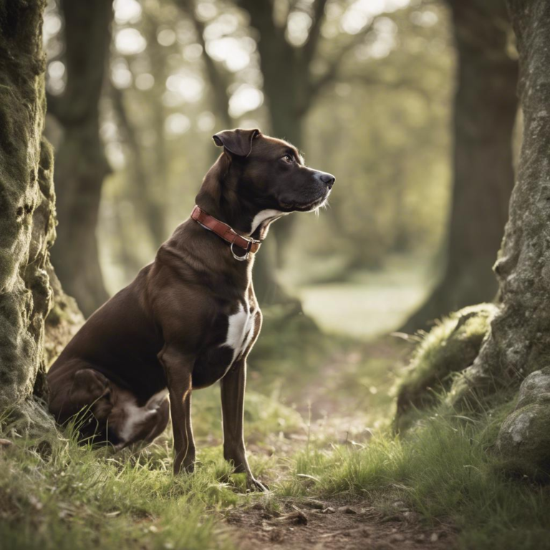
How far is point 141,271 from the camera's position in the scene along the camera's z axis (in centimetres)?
469

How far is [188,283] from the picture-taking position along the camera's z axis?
418 cm

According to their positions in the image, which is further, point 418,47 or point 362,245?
point 362,245

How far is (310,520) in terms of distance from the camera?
366cm

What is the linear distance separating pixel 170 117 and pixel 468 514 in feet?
80.4

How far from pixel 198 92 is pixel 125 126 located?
658 cm

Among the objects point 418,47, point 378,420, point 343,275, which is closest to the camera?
point 378,420

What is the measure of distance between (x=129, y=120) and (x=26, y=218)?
56.6ft

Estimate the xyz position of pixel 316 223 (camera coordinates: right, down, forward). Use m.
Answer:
(2.23, -2.81, 34.59)

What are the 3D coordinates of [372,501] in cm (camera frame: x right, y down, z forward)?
(59, 137, 386)

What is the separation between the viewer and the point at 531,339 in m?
4.40

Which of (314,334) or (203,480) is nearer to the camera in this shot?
(203,480)

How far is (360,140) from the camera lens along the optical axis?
90.5ft

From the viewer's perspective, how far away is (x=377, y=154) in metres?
27.2

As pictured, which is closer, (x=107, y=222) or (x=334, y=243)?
(x=334, y=243)

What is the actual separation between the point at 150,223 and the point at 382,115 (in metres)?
10.8

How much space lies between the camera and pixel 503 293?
16.9 ft

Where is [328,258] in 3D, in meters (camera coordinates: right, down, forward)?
(2.64, -0.80, 31.62)

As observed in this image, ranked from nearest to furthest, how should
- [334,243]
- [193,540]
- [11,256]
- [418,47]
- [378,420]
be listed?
[193,540]
[11,256]
[378,420]
[418,47]
[334,243]

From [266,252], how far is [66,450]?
7791 millimetres

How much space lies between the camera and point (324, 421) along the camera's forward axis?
606 centimetres

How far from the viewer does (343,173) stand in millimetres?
29312

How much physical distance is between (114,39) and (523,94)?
52.4 ft
